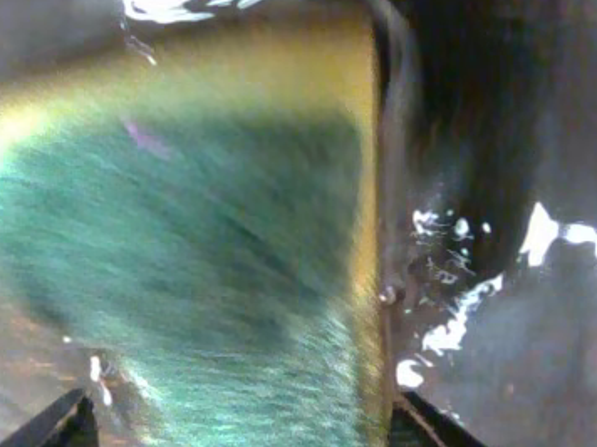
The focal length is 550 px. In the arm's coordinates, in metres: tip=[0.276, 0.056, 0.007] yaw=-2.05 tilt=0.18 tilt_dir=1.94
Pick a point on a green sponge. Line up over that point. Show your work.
Green sponge: at (197, 223)
Going straight down, the gripper lands at: (238, 419)
Offset right in the image ≈ -0.005 m
Offset up in the image ≈ 0.040 m
Image right, in the arm's axes = (cos(yaw), sin(yaw)) = (cos(-2.05), sin(-2.05)) = (-0.461, -0.887)
Image up, in the arm's axes = (-sin(yaw), cos(yaw)) = (0.887, -0.461)
Move = offset right × image right + offset up × image up = -0.005 × (-0.461, -0.887) + 0.040 × (0.887, -0.461) = (0.038, -0.014) m
New position = tip + move = (0.276, 0.056) + (0.038, -0.014) = (0.314, 0.042) m
Distance to move = √(0.038² + (-0.014)²) = 0.040 m
Lined up before moving (within 0.02 m)? 0.040 ≥ 0.02, so no
